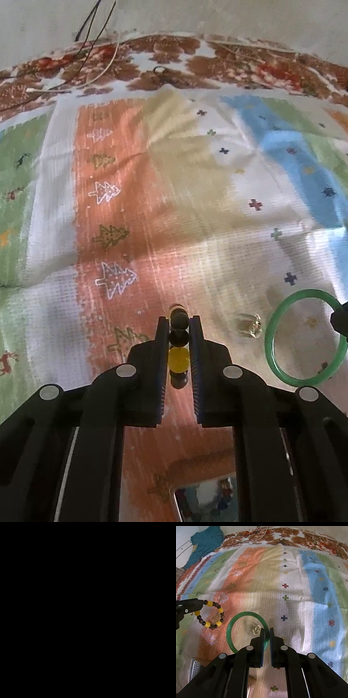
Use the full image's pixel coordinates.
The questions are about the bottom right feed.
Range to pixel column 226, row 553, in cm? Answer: About 45.1 cm.
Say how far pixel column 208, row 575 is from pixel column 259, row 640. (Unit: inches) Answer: About 16.7 in.
